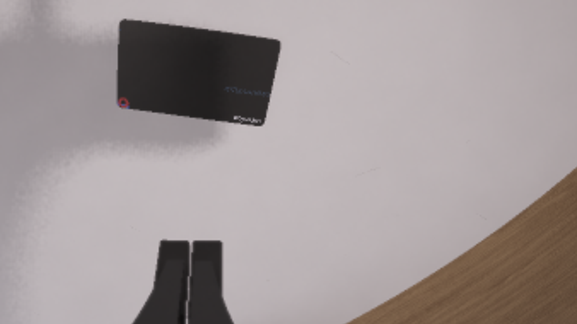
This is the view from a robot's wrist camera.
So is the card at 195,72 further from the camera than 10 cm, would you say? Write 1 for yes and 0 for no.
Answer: 1
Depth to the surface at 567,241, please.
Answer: Maybe 158.4 cm.
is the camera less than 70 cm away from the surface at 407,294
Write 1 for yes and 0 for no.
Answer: 0
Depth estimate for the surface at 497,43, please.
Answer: About 23.6 cm from the camera.
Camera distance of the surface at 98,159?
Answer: Close to 25.8 cm.
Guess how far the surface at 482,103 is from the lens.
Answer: I'd estimate 26.0 cm.
